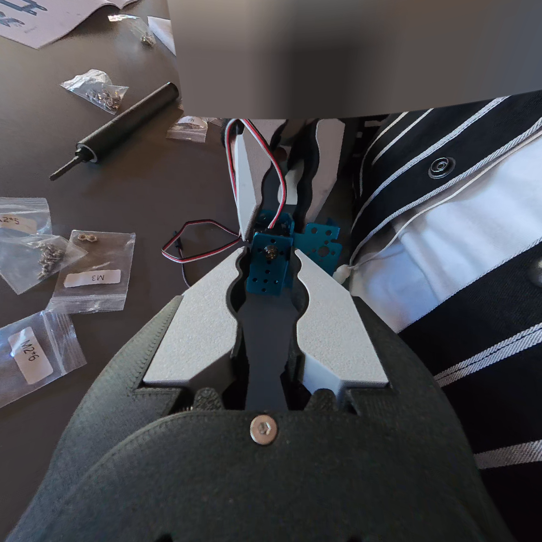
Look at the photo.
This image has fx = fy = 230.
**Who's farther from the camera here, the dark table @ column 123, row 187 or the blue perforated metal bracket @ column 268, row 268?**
The dark table.

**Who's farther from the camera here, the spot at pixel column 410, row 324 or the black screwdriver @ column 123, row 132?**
The black screwdriver @ column 123, row 132.

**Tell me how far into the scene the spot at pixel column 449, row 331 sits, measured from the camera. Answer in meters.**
Depth: 0.138 m.

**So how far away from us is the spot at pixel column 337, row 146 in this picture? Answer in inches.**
About 6.4 in from the camera.

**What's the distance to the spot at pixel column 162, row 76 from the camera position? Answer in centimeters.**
Roughly 29.9 cm from the viewpoint.

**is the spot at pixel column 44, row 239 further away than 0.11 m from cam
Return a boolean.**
True

